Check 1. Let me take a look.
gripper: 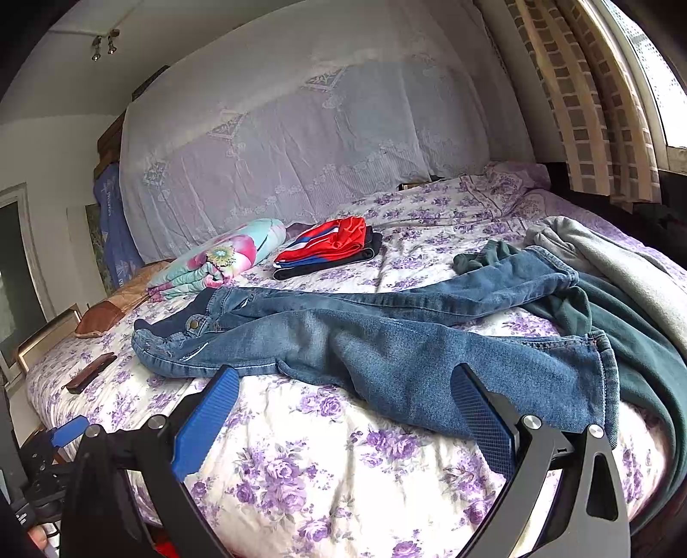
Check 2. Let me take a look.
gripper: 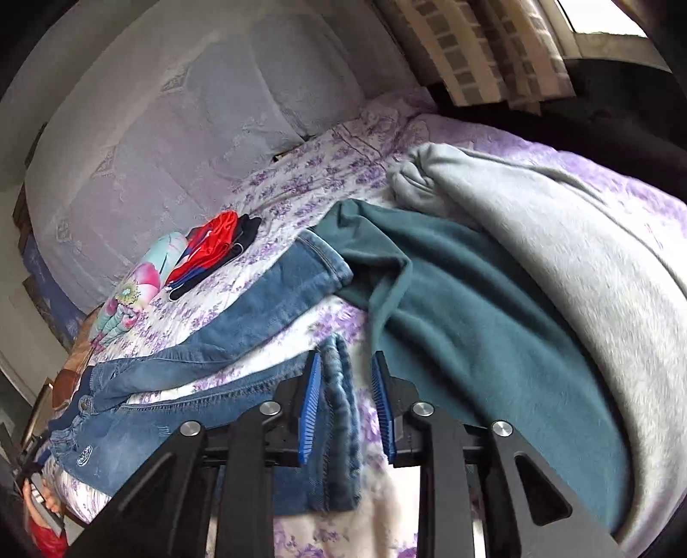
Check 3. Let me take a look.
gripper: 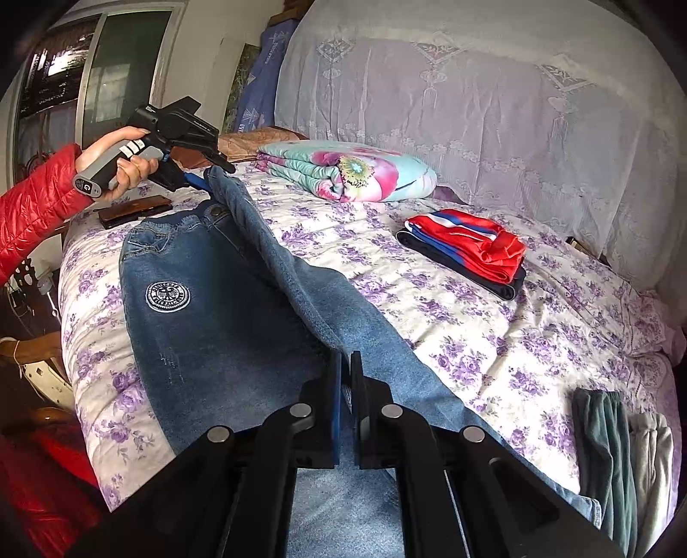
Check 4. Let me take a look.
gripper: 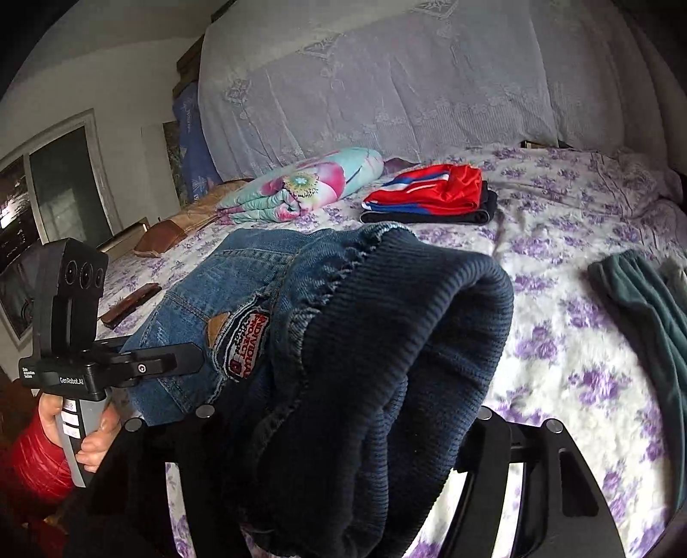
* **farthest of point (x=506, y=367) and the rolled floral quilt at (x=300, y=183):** the rolled floral quilt at (x=300, y=183)
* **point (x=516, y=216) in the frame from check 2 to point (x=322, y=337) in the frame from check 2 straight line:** 17.9 centimetres
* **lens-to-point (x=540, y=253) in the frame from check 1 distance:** 28.2 centimetres
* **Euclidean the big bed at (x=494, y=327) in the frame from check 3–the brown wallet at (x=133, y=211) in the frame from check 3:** 63.4 centimetres
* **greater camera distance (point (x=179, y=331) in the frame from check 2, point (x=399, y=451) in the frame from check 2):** point (x=179, y=331) in the frame from check 2
